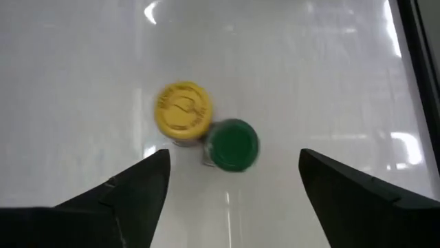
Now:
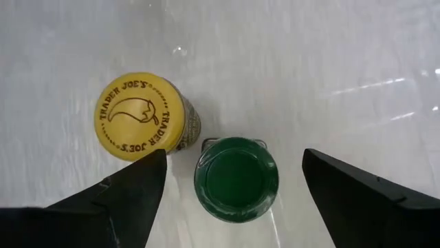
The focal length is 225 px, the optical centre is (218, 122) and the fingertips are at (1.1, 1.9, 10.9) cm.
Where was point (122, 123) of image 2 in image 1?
[174, 112]
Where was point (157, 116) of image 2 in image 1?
[196, 109]
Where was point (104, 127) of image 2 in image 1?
[161, 113]
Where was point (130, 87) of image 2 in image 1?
[182, 90]
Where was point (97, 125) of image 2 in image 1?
[157, 112]
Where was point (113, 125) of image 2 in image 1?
[167, 112]
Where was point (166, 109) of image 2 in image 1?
[203, 106]
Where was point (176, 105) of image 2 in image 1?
[209, 105]
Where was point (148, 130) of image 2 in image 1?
[190, 117]
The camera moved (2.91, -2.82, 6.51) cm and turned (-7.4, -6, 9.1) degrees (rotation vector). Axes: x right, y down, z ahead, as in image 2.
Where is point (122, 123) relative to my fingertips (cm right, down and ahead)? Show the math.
Same point in image 1: (174, 112)
Lens distortion: small
Without the rotation = (174, 112) rotated by (7.4, 6, -9.1) degrees = (194, 88)
Shift in x = 194 - 122 = 72 px
Pixels from centre = 194 - 218 = -24 px
Depth = (focal length * move right - pixels from centre * move ahead) / shift = (225 * 2.91 - (-24) * 6.51) / 72 = (654.75 - (-156.24)) / 72 = 810.99 / 72 = 11.3 cm
Right of the camera = (x - centre x) * depth / focal length = (122 - 218) * 11.3 / 225 = -4.8 cm
Down from the camera = (y - centre y) * depth / focal length = (123 - 122) * 11.3 / 225 = 0.1 cm
Offset = (right, down, depth) - fingertips = (-4.8, 0.1, 11.3) - (1.1, 1.9, 10.9) = (-5.9, -1.8, 0.4) cm
Between the fingers? no
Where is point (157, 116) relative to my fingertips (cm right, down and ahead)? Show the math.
Same point in image 1: (196, 109)
Lens distortion: small
Without the rotation = (196, 109) rotated by (7.4, 6, -9.1) degrees = (215, 82)
Shift in x = 215 - 157 = 58 px
Pixels from centre = 215 - 218 = -3 px
Depth = (focal length * move right - pixels from centre * move ahead) / shift = (225 * 2.91 - (-3) * 6.51) / 58 = (654.75 - (-19.53)) / 58 = 674.28 / 58 = 11.6 cm
Right of the camera = (x - centre x) * depth / focal length = (157 - 218) * 11.6 / 225 = -3.1 cm
Down from the camera = (y - centre y) * depth / focal length = (116 - 122) * 11.6 / 225 = -0.3 cm
Offset = (right, down, depth) - fingertips = (-3.1, -0.3, 11.6) - (1.1, 1.9, 10.9) = (-4.2, -2.2, 0.7) cm
Between the fingers? no
